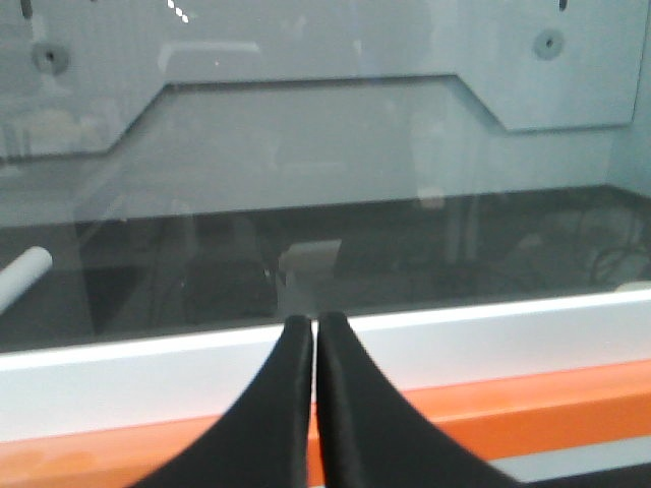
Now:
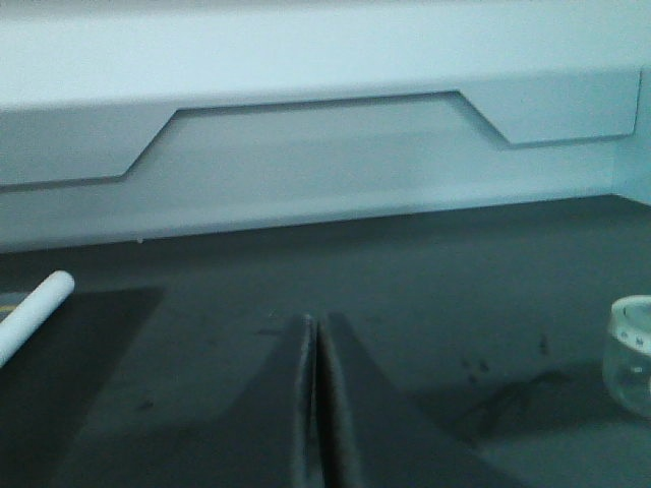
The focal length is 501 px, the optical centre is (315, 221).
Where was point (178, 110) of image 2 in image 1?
[166, 85]
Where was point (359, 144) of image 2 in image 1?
[353, 126]
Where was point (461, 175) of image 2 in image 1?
[456, 161]
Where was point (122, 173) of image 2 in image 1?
[108, 147]
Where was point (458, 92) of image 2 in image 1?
[456, 76]
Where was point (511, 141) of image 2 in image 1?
[507, 128]
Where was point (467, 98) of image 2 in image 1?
[465, 82]
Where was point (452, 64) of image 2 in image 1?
[450, 45]
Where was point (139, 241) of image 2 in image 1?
[123, 220]
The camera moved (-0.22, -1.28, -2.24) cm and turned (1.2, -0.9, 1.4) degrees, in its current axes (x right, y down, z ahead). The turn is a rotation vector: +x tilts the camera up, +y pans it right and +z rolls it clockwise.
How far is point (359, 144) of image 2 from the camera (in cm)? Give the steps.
In image 1: (353, 126)
Lens distortion: small
Corrected for the turn = (353, 126) rotated by (-1.2, 0.9, -1.4) degrees = (359, 136)
Shift in y = 136 - 144 = -8 px, too small to triangulate
Depth by eye ≈ 96.4 cm
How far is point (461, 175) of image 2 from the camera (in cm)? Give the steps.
In image 1: (456, 161)
Lens distortion: small
Corrected for the turn = (456, 161) rotated by (-1.2, 0.9, -1.4) degrees = (463, 168)
Shift in y = 168 - 175 = -7 px, too small to triangulate
Depth by eye ≈ 101.4 cm
